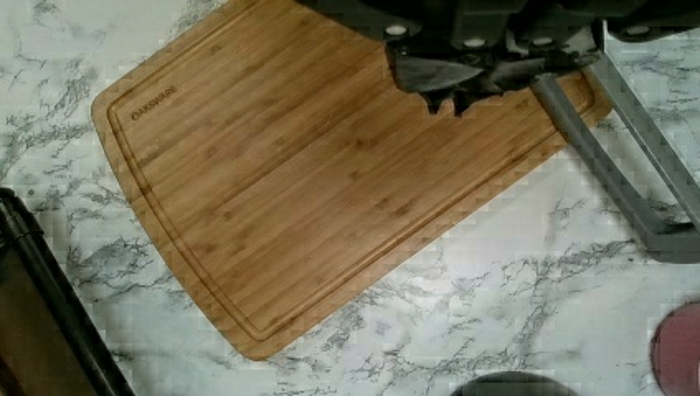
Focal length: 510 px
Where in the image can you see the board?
314,165
